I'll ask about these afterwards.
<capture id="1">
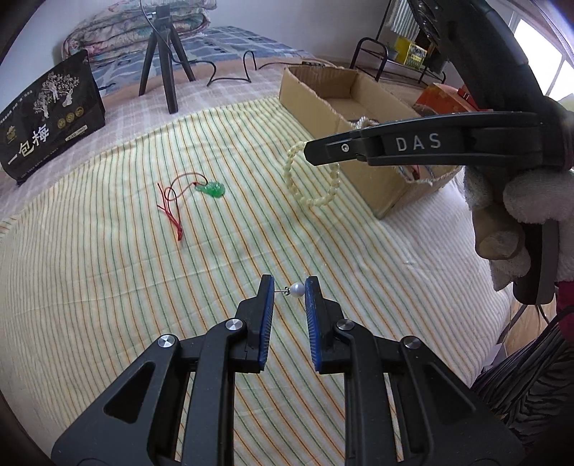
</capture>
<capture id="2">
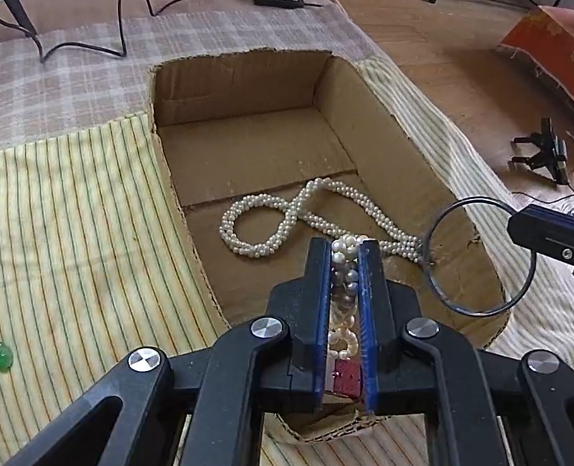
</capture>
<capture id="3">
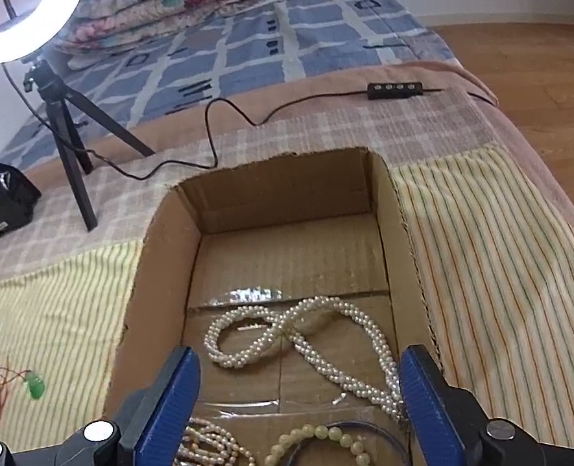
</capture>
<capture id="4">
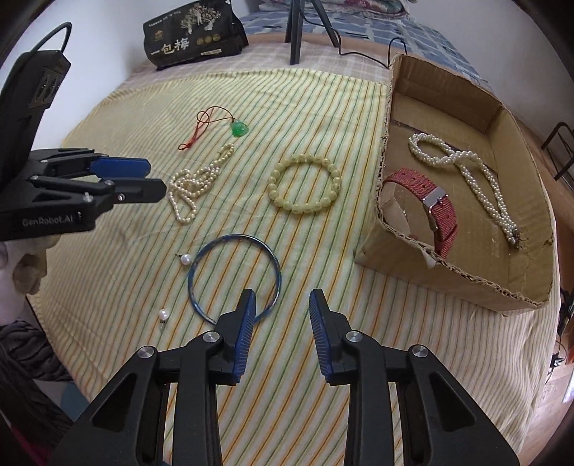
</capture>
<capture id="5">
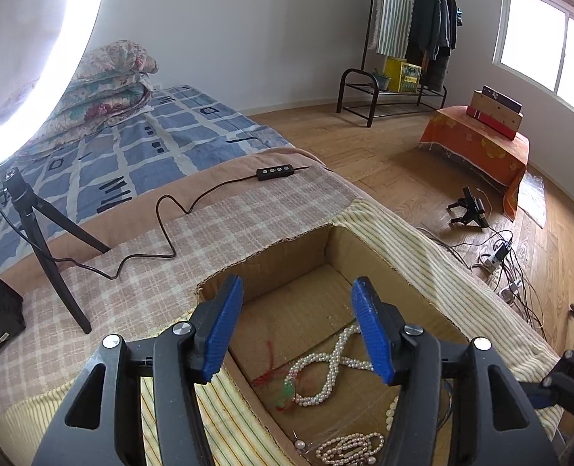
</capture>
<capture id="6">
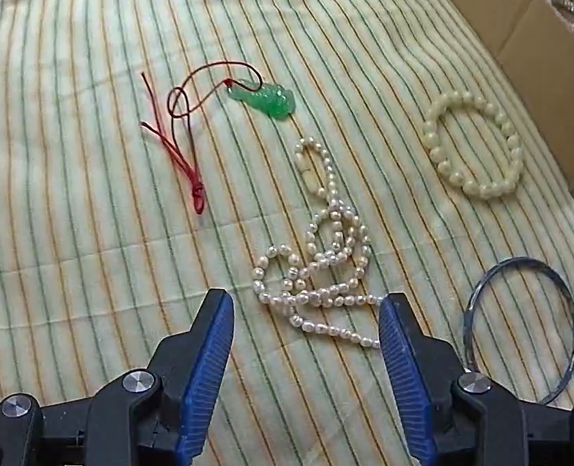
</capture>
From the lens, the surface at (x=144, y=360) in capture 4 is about 2 inches away.
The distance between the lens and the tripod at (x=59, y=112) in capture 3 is 15 inches.
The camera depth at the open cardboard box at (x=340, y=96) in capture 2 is 13 inches.
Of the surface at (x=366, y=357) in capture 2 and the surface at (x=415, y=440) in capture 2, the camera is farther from the surface at (x=415, y=440) in capture 2.
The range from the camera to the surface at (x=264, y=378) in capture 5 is 8 inches.
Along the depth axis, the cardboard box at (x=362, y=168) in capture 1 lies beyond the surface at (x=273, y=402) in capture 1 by 4 inches.
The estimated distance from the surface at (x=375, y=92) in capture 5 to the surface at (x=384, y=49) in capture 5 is 15 inches.
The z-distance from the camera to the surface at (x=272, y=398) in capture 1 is 5 inches.
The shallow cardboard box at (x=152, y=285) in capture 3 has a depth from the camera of 10 inches.
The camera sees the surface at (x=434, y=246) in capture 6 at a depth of 7 inches.
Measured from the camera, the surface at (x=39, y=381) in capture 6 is 5 inches away.
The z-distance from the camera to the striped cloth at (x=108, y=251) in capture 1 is 6 inches.
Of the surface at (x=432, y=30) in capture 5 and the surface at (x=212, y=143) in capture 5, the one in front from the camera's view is the surface at (x=212, y=143) in capture 5.
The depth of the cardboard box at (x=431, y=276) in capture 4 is 4 inches.
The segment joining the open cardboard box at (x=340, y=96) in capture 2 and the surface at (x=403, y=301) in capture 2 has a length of 10 inches.
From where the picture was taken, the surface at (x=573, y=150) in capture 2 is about 44 inches away.
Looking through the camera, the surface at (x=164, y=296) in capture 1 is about 6 inches away.
